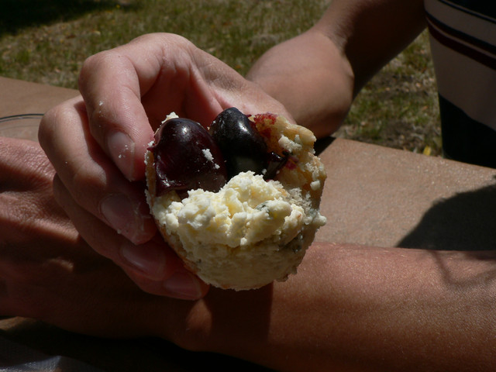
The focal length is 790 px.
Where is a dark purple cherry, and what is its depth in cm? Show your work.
Location: (187, 158)
Edge pixels: (162, 124), (212, 191)
Apparent size = √((212 - 162)² + (191 - 124)²) = 84 px
Actual size ≈ 2.8 cm
Depth = focal length · actual size / apparent size = 790 · 2.8 / 84 = 26.3 cm
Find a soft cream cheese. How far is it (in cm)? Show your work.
Location: (232, 215)
Edge pixels: (156, 216), (304, 211)
Apparent size = √((304 - 156)² + (216 - 211)²) = 148 px
Actual size ≈ 4.7 cm
Depth = focal length · actual size / apparent size = 790 · 4.7 / 148 = 25.1 cm
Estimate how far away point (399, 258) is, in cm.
31.1
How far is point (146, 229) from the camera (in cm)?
27.3
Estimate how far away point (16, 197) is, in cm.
34.1
